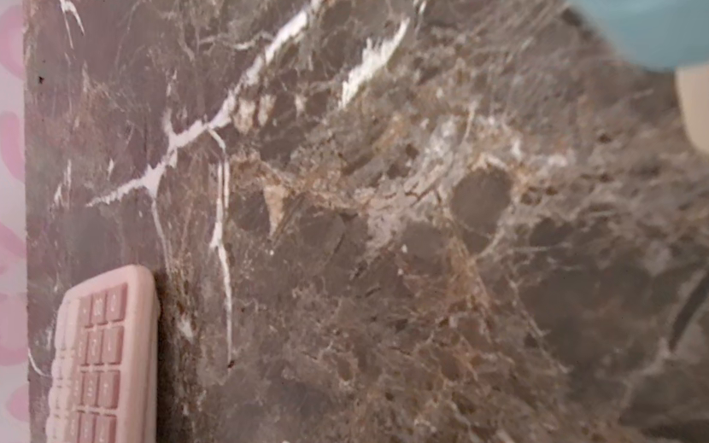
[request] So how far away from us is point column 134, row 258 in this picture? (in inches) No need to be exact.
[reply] It's roughly 11 in from the lens.
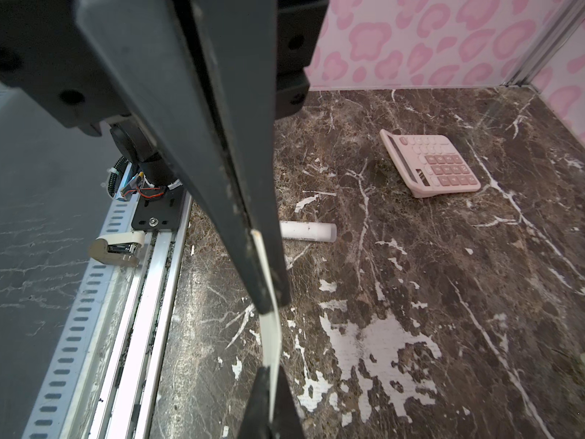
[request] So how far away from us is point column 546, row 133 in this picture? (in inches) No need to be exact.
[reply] It's roughly 20 in from the lens.
